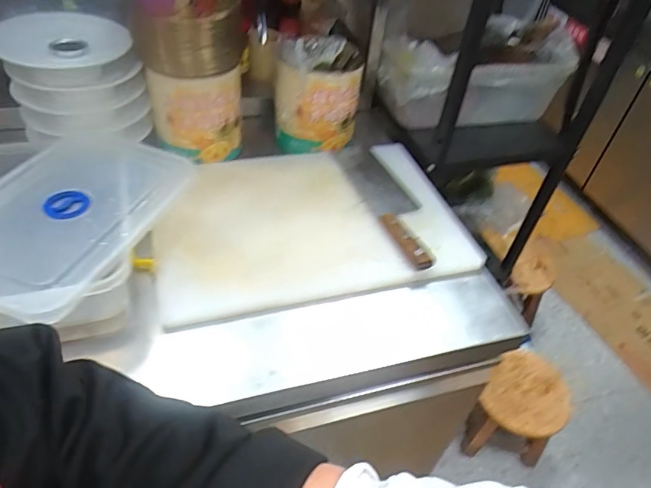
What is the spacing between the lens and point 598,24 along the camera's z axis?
2.891 feet

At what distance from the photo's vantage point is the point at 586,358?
1651 millimetres

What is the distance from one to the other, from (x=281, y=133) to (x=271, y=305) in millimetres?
374

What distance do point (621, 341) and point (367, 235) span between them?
143.1 centimetres

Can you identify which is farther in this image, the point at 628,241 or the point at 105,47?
the point at 628,241

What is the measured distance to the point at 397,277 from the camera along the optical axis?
28.02 inches

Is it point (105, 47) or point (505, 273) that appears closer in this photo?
point (105, 47)

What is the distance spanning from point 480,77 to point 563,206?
138.7 cm

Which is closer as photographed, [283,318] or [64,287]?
[64,287]

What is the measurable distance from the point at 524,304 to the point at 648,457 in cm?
54.4

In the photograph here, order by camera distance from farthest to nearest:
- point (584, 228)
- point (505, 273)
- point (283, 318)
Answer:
1. point (584, 228)
2. point (505, 273)
3. point (283, 318)

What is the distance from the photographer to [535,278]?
1.57 metres

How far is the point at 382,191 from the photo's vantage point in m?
0.82

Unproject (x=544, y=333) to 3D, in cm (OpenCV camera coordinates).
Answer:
(76.7, 31.3, 169.4)

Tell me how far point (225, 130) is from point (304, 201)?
0.672 ft

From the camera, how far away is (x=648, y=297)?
1844 mm

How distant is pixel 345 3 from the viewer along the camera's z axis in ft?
4.19

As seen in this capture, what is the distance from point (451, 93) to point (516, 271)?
0.94 metres

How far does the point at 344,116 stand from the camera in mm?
869

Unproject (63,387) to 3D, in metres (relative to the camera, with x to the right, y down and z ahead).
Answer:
(-0.146, 0.080, 0.270)

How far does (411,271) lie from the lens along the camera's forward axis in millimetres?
713

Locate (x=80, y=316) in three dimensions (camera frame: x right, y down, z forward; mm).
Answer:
(-294, 87, 580)

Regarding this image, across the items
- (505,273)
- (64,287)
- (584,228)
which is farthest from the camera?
(584,228)
